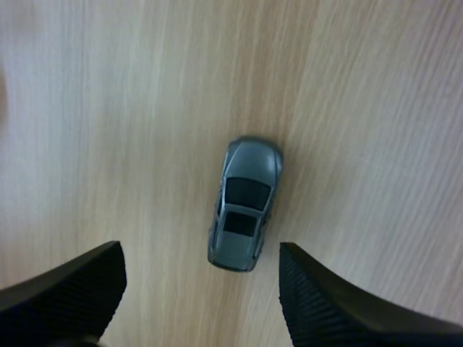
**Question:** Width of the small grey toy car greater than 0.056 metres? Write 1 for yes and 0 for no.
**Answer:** 0

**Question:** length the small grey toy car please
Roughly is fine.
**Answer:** ~0.06 metres

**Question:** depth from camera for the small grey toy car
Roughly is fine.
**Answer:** ~0.12 metres

